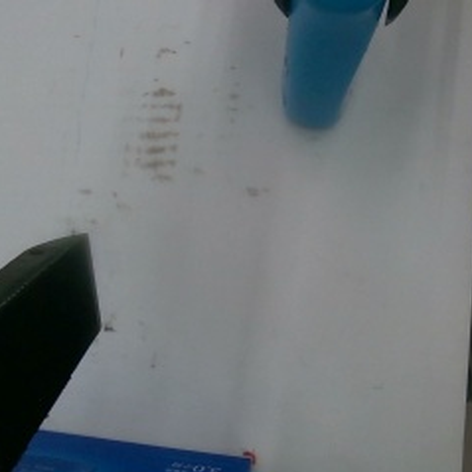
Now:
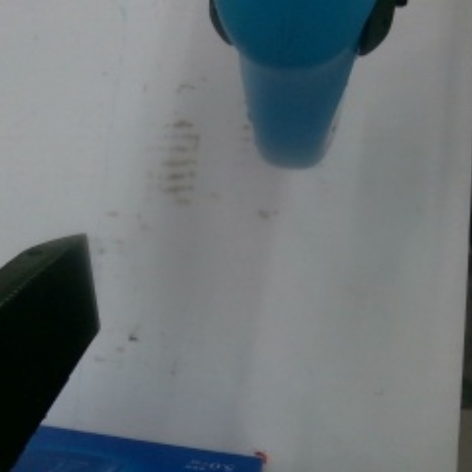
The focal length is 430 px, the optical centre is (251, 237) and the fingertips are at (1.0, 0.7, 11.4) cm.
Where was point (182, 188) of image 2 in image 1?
[163, 163]
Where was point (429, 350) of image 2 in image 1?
[433, 340]
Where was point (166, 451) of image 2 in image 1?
[145, 452]
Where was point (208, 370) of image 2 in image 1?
[192, 363]
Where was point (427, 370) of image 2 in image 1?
[431, 362]
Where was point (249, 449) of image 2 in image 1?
[237, 449]
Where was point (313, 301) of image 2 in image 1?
[307, 288]
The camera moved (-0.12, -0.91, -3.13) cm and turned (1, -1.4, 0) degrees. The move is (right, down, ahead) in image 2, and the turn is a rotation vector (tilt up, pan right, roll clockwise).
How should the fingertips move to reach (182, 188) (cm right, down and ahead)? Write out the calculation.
Same point in image 1: (163, 163)
Lens distortion: small
Without the rotation = (163, 163) rotated by (-1, 1.4, 0) degrees = (174, 171)
Shift in y = 171 - 188 = -17 px
Pixels from centre = 171 - 237 = -66 px
Depth = (focal length * move down - pixels from centre * move ahead) / shift = (430 * (-0.91) - (-66) * (-3.13)) / (-17) = (-391.3 - 206.58) / (-17) = -597.88 / (-17) = 35.2 cm
Right of the camera = (x - centre x) * depth / focal length = (182 - 251) * 35.2 / 430 = -5.6 cm
Down from the camera = (y - centre y) * depth / focal length = (188 - 237) * 35.2 / 430 = -4.0 cm
From the fingertips = (right, down, depth) - fingertips = (-5.6, -4.0, 35.2) - (1.0, 0.7, 11.4) = (-6.6, -4.7, 23.8) cm
Would closing now pinch that exact spot? no
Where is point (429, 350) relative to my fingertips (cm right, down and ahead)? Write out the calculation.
Same point in image 1: (433, 340)
Lens distortion: small
Without the rotation = (433, 340) rotated by (-1, 1.4, 0) degrees = (446, 349)
Shift in x = 446 - 429 = 17 px
Pixels from centre = 446 - 251 = 195 px
Depth = (focal length * move right - pixels from centre * move ahead) / shift = (430 * (-0.12) - 195 * (-3.13)) / 17 = (-51.6 - (-610.35)) / 17 = 558.75 / 17 = 32.9 cm
Right of the camera = (x - centre x) * depth / focal length = (429 - 251) * 32.9 / 430 = 13.6 cm
Down from the camera = (y - centre y) * depth / focal length = (350 - 237) * 32.9 / 430 = 8.6 cm
From the fingertips = (right, down, depth) - fingertips = (13.6, 8.6, 32.9) - (1.0, 0.7, 11.4) = (12.6, 7.9, 21.5) cm
Would closing now pinch that exact spot? no
